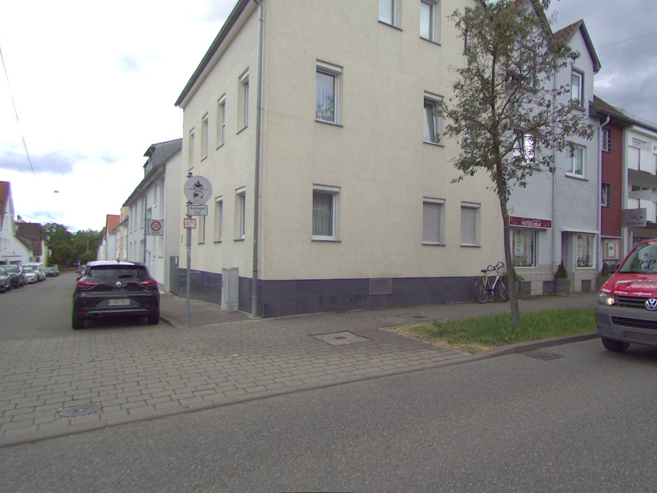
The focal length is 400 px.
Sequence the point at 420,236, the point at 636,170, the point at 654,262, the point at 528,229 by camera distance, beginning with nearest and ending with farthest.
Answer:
the point at 654,262 → the point at 420,236 → the point at 528,229 → the point at 636,170

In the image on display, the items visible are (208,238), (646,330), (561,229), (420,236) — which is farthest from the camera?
(561,229)

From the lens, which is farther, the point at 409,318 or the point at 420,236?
the point at 420,236

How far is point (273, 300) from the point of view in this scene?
9.49 m

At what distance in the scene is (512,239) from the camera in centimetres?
1527

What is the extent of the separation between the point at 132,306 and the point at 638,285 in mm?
9337

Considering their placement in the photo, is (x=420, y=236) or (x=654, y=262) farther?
(x=420, y=236)

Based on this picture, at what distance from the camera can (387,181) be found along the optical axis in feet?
37.1

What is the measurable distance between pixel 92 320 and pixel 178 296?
685 centimetres

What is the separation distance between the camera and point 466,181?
42.8 feet

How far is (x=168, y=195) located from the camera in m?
20.5

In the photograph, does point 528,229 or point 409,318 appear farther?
point 528,229

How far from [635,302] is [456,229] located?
6.68 m

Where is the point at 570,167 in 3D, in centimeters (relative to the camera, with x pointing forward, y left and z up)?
(1708, -1004, 316)

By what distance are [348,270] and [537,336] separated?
4.67 m

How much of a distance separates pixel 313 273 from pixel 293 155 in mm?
2814

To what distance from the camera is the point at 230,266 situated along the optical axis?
10707 millimetres

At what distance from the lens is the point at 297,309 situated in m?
9.80

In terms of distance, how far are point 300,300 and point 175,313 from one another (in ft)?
10.3

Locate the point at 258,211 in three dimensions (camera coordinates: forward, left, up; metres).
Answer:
(9.50, 1.66, 0.79)

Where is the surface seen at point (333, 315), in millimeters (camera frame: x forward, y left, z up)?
(9234, -100, -1521)

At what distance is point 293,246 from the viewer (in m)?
9.72

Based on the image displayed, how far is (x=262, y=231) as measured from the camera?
9.31m
